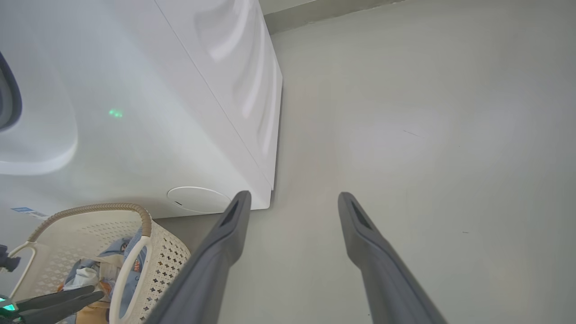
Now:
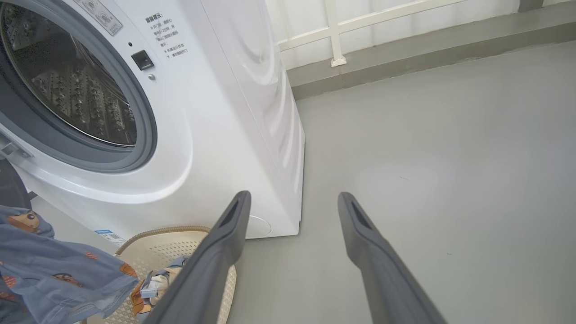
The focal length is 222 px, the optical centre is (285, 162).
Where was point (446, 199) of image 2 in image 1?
[465, 158]
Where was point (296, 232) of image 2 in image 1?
[266, 205]
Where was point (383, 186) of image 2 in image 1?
[382, 142]
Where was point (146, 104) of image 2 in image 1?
out of view
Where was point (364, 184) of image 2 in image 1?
[358, 139]
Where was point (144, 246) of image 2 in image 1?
[69, 228]
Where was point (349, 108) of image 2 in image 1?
[340, 42]
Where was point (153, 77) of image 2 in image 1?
out of view
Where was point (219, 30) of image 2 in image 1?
out of view
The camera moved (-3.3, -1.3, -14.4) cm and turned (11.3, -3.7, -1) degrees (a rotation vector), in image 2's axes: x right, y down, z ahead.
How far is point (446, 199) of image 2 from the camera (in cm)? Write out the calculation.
Same point in image 1: (465, 158)
Lens distortion: small
Corrected for the turn = (465, 158) rotated by (-11.3, 3.7, 1) degrees = (493, 207)
Parallax in x = 493 - 446 = 47 px
Pixels from centre = 493 - 285 = 208 px
Depth = (focal length * move right - pixels from centre * move ahead) / parallax = (222 * (-3.3) - 208 * (-14.4)) / 47 = (-732.6 - (-2995.2)) / 47 = 2262.6 / 47 = 48.1 cm
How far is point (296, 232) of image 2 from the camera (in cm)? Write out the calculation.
Same point in image 1: (266, 205)
Lens distortion: small
Corrected for the turn = (266, 205) rotated by (-11.3, 3.7, 1) degrees = (279, 252)
Parallax in y = 252 - 232 = 20 px
Pixels from centre = 252 - 162 = 90 px
Depth = (focal length * move down - pixels from centre * move ahead) / parallax = (222 * (-1.3) - 90 * (-14.4)) / 20 = (-288.6 - (-1296)) / 20 = 1007.4 / 20 = 50.4 cm
